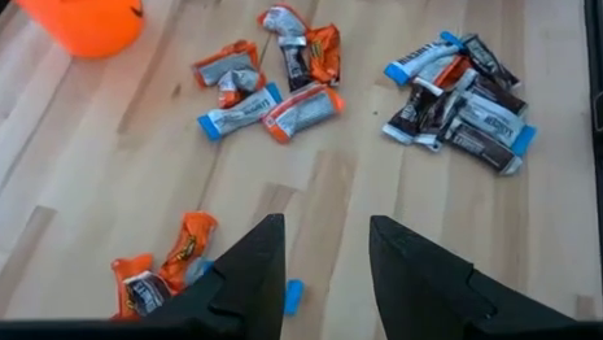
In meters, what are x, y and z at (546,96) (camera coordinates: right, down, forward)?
(0.265, -0.080, 0.458)

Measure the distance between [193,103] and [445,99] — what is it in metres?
0.270

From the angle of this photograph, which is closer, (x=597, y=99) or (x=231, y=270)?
(x=231, y=270)

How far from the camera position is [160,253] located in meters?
0.395

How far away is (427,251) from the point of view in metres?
0.084

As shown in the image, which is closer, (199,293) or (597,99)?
(199,293)

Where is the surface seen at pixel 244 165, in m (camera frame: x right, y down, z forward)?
(-0.059, -0.005, 0.431)

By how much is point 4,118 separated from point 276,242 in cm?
50.4

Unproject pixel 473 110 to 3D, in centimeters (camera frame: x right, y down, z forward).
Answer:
(17.8, -6.1, 43.7)

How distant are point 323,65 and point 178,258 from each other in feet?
0.835

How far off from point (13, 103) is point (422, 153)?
461mm

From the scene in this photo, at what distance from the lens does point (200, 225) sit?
15.39 inches

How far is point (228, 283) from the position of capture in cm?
6.9

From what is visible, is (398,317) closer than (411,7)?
Yes

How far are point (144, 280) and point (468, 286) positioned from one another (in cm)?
33.0

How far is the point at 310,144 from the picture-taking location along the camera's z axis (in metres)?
0.439

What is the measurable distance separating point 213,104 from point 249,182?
0.105m

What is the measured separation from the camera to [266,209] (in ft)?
1.347

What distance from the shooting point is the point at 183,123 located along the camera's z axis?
1.487 ft

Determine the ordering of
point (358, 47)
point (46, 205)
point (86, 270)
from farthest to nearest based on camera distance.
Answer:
1. point (358, 47)
2. point (46, 205)
3. point (86, 270)

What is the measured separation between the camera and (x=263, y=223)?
9.8 centimetres

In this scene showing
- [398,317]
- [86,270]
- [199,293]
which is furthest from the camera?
[86,270]

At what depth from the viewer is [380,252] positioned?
0.099 meters
